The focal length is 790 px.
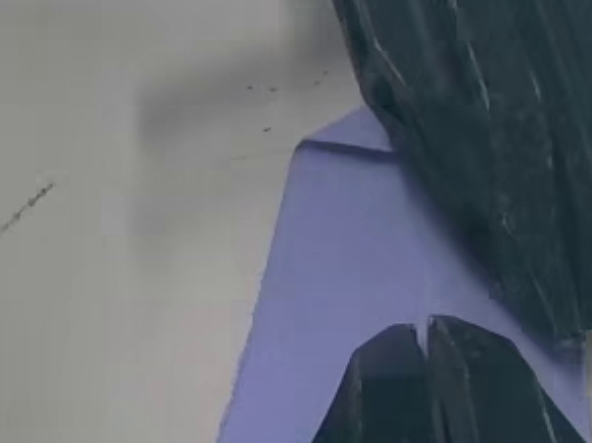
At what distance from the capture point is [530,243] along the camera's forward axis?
0.09 m

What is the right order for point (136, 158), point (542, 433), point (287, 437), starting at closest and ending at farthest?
point (542, 433)
point (287, 437)
point (136, 158)

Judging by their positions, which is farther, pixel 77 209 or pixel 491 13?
pixel 77 209

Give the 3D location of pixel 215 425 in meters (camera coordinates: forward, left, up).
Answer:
(0.098, 0.010, -0.025)

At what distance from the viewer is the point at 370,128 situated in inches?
4.80

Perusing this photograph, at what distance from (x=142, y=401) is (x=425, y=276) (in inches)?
1.61

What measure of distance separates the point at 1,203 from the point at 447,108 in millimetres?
75

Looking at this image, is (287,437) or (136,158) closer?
(287,437)

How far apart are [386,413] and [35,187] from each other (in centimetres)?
7.7

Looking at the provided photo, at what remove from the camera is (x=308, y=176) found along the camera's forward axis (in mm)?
120

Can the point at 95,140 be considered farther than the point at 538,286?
Yes

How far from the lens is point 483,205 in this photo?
3.55 inches

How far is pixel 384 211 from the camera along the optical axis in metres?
0.11

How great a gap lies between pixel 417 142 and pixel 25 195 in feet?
0.22

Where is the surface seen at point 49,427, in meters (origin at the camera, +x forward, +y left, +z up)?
(0.104, 0.032, -0.027)

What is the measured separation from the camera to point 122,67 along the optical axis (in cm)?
14.0

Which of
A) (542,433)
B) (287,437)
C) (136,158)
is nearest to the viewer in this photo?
(542,433)

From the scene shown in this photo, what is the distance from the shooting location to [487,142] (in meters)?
0.09

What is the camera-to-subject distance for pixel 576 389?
93 mm

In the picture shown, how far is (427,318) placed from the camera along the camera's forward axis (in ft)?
0.34

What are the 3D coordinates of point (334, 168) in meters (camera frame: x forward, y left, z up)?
(0.120, -0.006, 0.008)

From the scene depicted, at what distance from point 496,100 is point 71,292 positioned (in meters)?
0.07

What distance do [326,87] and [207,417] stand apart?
2.23 inches
